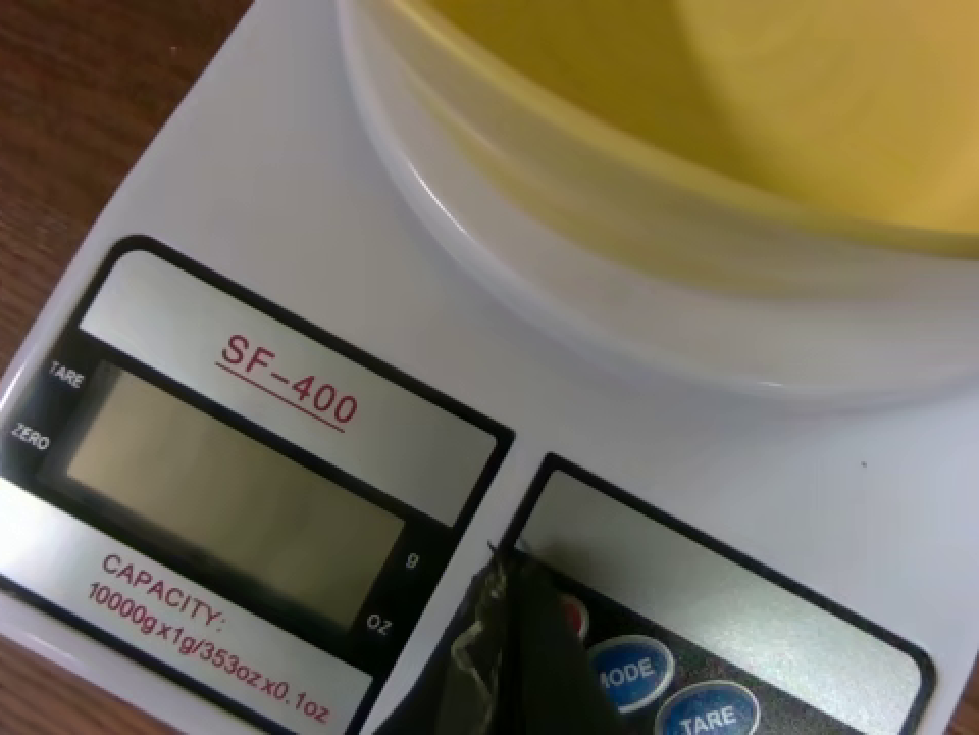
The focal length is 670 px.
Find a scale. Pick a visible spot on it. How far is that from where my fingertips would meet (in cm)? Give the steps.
Where the fingertips would meet: pixel (518, 603), depth ≈ 9.5 cm
Scale: pixel (286, 421), depth ≈ 10.0 cm
Forward = object depth − fingertip depth = 10.0 − 9.5 = 0.5 cm
Right of the fingertips ≈ -3.5 cm
Down from the fingertips ≈ -2.6 cm
Straight-line distance = √(forward² + right² + down²) = √(0.5² + (-3.5)² + (-2.6)²) = 4.4 cm
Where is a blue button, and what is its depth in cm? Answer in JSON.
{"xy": [631, 660], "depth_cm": 9.8}
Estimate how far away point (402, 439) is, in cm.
10.0
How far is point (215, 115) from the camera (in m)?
0.11
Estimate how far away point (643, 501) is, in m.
0.10
